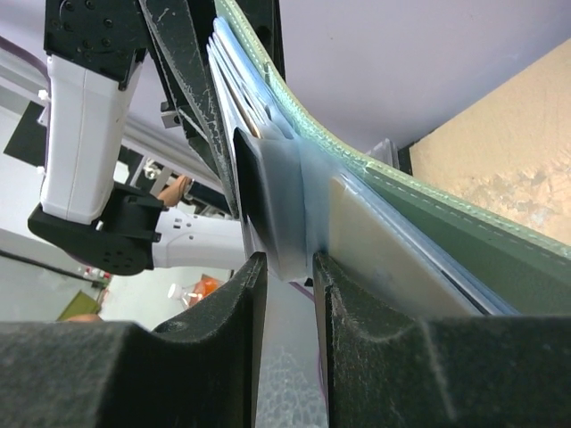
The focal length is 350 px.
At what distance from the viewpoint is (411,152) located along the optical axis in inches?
24.33

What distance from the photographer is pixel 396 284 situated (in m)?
0.103

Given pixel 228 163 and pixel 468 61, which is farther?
pixel 468 61

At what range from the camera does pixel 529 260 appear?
3.36 inches

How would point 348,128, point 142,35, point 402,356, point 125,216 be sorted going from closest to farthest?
point 402,356 < point 142,35 < point 125,216 < point 348,128

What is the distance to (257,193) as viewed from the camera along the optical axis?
5.31 inches

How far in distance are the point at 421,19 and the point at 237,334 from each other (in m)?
0.553

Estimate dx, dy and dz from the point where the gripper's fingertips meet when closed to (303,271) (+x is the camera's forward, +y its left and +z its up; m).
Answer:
(0.008, -0.007, -0.008)

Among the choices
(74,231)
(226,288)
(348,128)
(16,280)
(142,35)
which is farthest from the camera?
(16,280)

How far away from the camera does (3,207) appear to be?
7.733 ft

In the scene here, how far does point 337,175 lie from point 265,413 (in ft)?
2.121

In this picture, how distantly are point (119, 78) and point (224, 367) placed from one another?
0.895 feet

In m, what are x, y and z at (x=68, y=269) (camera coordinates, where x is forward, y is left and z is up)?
(2.535, 1.633, -0.373)

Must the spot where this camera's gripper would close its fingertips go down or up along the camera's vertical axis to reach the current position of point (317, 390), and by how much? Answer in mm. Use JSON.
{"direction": "down", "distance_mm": 258}

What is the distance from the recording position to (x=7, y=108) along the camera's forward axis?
2.568 meters

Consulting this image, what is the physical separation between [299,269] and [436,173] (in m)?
0.461

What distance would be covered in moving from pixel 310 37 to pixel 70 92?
37.1cm

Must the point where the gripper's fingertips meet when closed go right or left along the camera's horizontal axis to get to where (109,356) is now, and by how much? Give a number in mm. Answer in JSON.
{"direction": "left", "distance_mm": 16}

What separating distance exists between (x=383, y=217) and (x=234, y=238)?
352mm

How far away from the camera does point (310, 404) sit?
21.86 inches

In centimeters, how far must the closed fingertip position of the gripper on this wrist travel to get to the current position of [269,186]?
3.6

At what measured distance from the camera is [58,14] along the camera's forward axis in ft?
0.750

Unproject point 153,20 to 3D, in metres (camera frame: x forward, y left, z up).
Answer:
(0.155, 0.062, 0.089)

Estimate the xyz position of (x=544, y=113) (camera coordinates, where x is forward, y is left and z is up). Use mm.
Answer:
(435, -319, 132)

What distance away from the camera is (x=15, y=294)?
238.2cm

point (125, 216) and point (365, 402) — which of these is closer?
point (365, 402)

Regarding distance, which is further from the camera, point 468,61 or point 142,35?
point 468,61
